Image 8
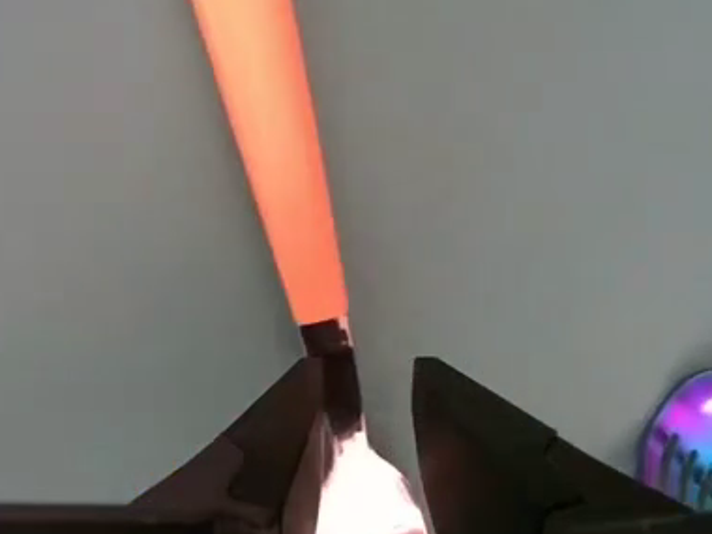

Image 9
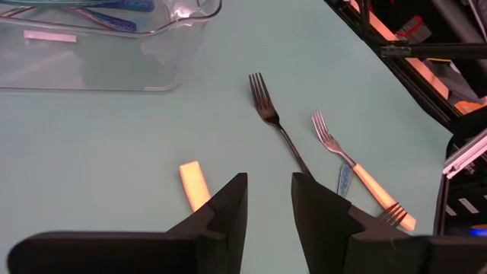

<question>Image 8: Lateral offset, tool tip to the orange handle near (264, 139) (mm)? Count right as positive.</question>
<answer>-18</answer>
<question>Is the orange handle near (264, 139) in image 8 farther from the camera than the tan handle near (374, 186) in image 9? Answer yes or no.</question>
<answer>No</answer>
